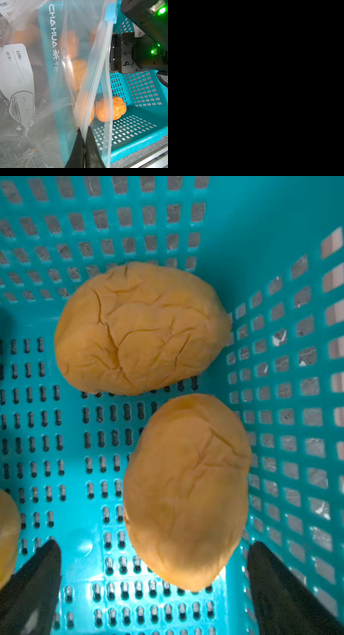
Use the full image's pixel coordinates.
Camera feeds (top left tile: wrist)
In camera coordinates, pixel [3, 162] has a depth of 23.7 cm.
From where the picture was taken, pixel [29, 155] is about 24.7 cm away.
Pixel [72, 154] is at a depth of 6.6 cm.
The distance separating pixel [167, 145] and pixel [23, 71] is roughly 46.0 cm.
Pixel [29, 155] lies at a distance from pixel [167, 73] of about 33.6 cm.
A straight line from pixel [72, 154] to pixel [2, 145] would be 28.1 cm long.
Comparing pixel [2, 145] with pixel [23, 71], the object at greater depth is pixel [2, 145].
